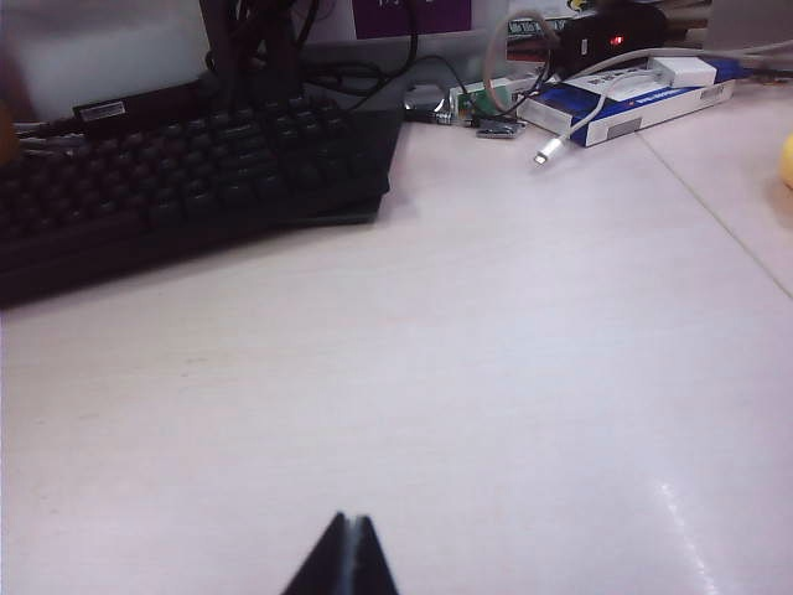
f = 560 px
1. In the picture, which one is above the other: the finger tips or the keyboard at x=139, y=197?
the keyboard at x=139, y=197
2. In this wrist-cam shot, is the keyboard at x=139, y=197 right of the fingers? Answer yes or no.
no
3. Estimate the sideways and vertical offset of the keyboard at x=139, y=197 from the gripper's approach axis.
left by 0.173 m; down by 0.045 m
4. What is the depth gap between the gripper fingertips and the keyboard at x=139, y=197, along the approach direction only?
0.299 m
